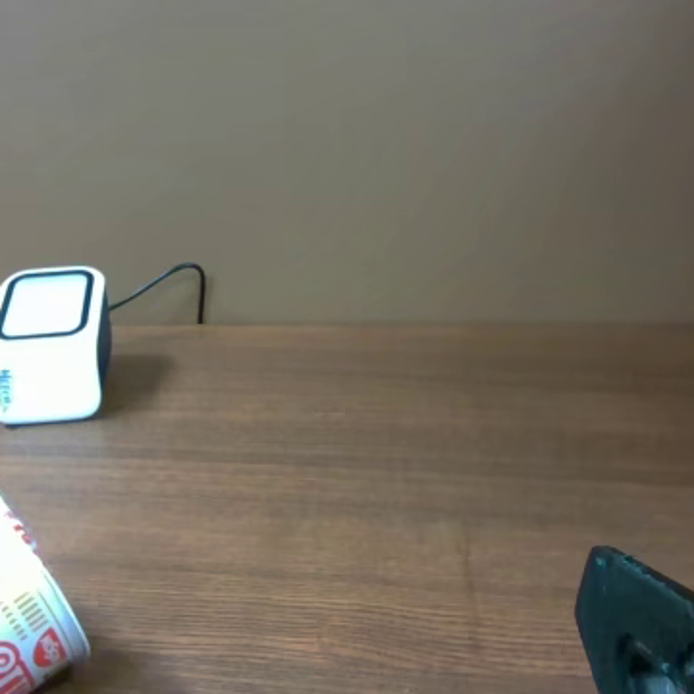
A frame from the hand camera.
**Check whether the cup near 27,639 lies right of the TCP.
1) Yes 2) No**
2)

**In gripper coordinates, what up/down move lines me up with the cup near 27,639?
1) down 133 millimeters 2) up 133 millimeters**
1)

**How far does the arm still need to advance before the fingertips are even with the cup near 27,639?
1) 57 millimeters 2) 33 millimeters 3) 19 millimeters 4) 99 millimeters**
4)

